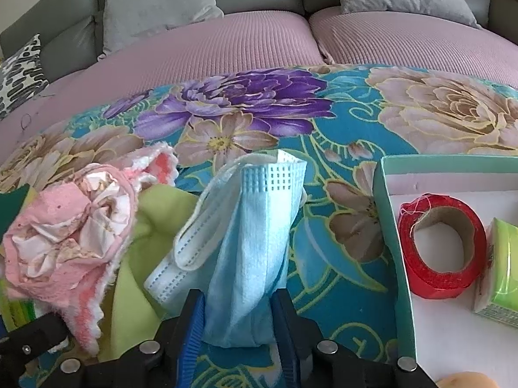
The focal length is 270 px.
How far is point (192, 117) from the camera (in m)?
0.246
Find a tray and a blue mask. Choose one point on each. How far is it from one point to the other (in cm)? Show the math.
Tray: pixel (390, 225), depth ≈ 10.8 cm
Blue mask: pixel (245, 249), depth ≈ 10.4 cm
Gap across the image ≈ 6.7 cm
Depth gap = 10.8 - 10.4 = 0.4 cm
Distance = √(gap across the image² + depth gap²) = √(6.7² + 0.4²) = 6.7 cm
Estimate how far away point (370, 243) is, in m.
0.131
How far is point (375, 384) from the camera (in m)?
0.061
